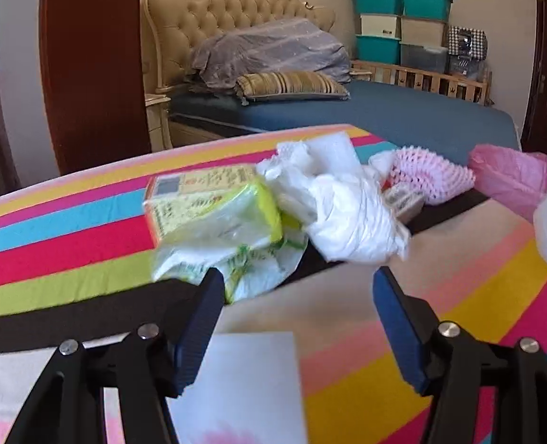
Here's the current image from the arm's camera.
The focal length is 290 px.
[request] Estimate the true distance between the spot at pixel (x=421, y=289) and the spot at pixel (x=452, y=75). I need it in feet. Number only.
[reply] 11
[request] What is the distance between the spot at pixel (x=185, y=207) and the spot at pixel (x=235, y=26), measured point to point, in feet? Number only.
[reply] 7
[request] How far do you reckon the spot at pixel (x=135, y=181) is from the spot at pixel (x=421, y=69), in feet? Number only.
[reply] 11
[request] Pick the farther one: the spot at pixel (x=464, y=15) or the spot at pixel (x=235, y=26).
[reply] spot at pixel (x=464, y=15)
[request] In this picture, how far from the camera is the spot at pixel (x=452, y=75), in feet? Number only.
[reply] 8
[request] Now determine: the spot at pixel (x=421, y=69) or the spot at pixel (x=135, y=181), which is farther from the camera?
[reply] spot at pixel (x=421, y=69)
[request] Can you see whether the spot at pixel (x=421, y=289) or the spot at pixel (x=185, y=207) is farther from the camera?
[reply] spot at pixel (x=185, y=207)
